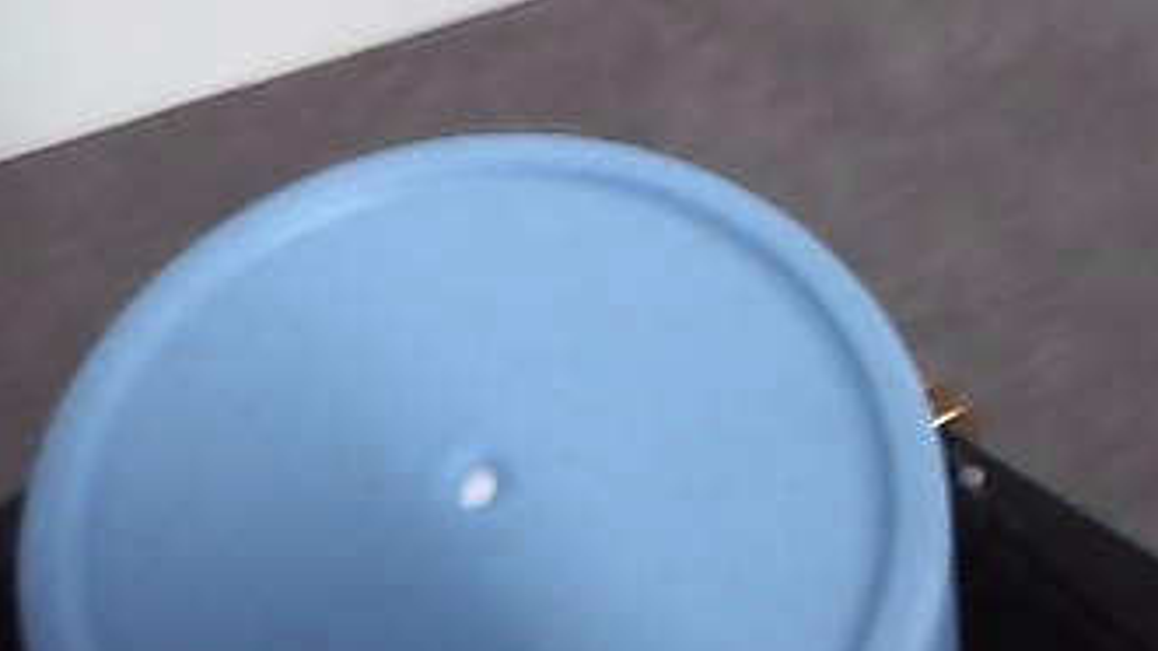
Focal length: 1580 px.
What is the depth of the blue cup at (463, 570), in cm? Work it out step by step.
Actual size ≈ 5.5 cm
Edge pixels: (19, 570), (949, 570)
Apparent size = 949 − 19 = 930 px
Depth = focal length × actual size / apparent size = 1580 × 5.5 / 930 = 9.3 cm
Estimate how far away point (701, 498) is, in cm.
9.5
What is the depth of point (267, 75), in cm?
80.7
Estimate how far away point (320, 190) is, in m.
0.110
